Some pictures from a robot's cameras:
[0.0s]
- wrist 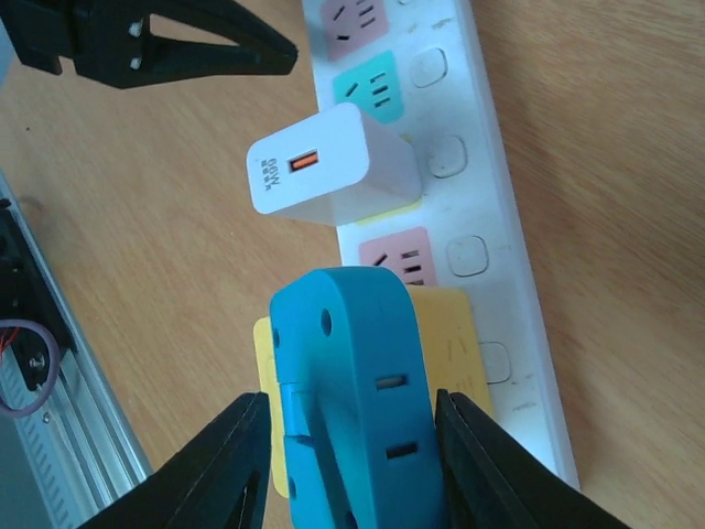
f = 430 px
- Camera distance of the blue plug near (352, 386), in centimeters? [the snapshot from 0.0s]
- The camera is 8.3 cm from the blue plug near (352, 386).
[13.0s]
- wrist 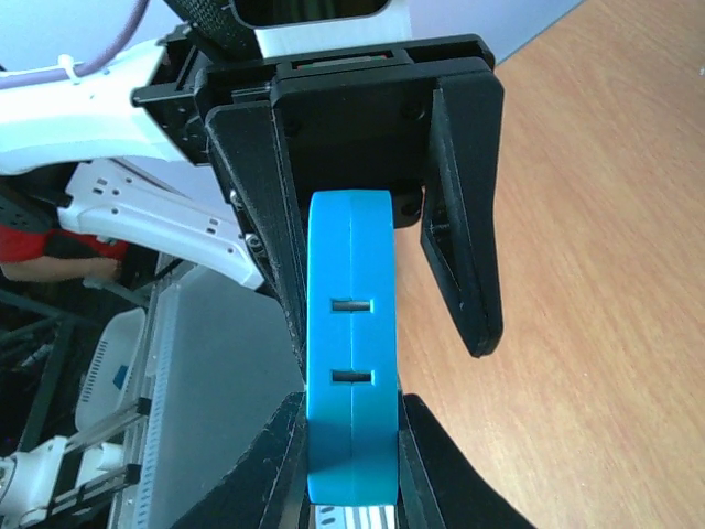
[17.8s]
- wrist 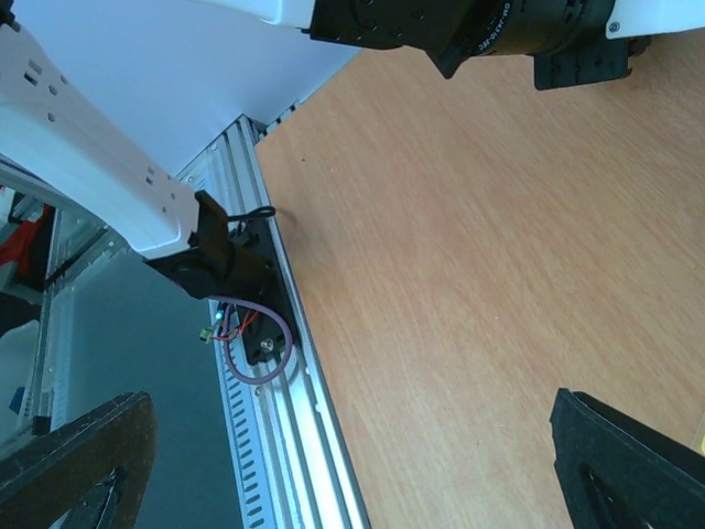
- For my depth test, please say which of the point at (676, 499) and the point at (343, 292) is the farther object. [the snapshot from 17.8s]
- That would be the point at (343, 292).
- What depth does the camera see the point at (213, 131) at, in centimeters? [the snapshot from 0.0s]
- Looks like 29.9 cm.
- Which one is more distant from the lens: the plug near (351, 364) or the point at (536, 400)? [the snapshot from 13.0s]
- It would be the point at (536, 400).
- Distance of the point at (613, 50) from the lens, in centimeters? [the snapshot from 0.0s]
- Roughly 17.4 cm from the viewpoint.
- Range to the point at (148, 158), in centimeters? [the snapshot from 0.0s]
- It's roughly 33.8 cm from the lens.
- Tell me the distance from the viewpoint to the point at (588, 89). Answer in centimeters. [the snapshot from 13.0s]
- It's roughly 47.3 cm from the lens.
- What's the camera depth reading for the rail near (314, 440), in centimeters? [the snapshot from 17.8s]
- It's 41.4 cm away.
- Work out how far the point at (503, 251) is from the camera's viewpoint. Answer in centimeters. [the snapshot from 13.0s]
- It's about 45.8 cm away.
